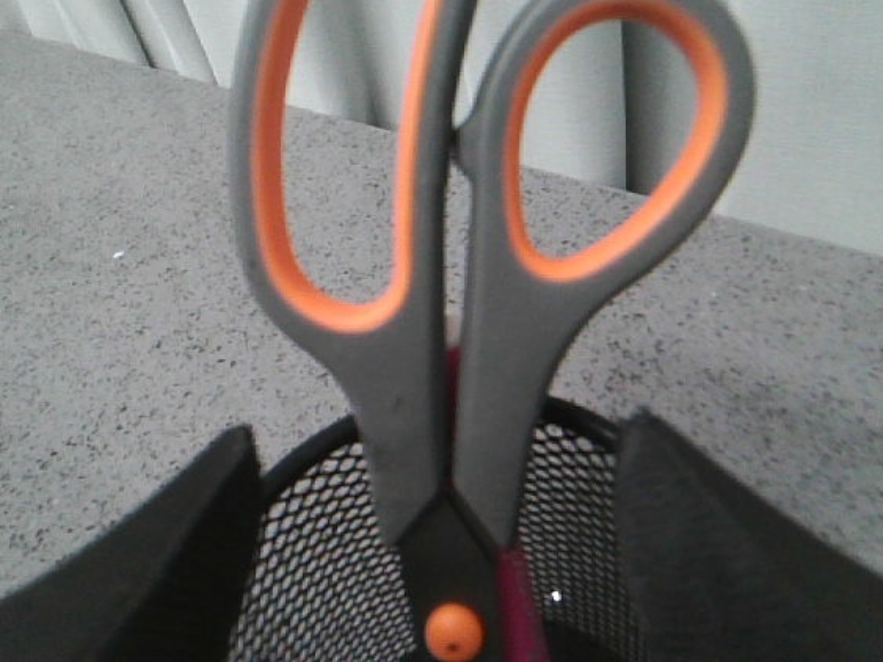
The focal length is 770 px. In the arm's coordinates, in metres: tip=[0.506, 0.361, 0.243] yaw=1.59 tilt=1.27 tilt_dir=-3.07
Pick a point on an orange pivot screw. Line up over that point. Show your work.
Orange pivot screw: at (455, 631)
Where the gripper would land: (455, 495)
Offset right in the picture ≈ -0.004 m
Offset up in the picture ≈ -0.010 m
Picture right, in the arm's axes = (cos(yaw), sin(yaw)) = (cos(1.59), sin(1.59)) = (-0.019, 1.000)
Picture up, in the arm's axes = (-sin(yaw), cos(yaw)) = (-1.000, -0.019)
Move = offset right × picture right + offset up × picture up = -0.004 × (-0.019, 1.000) + (-0.010) × (-1.000, -0.019) = (0.010, -0.004) m
New position = tip + move = (0.506, 0.361) + (0.010, -0.004) = (0.516, 0.357) m
Length of the move = √(0.010² + (-0.004)²) = 0.011 m
Lined up already (within 0.02 m)? 0.011 < 0.02, so yes
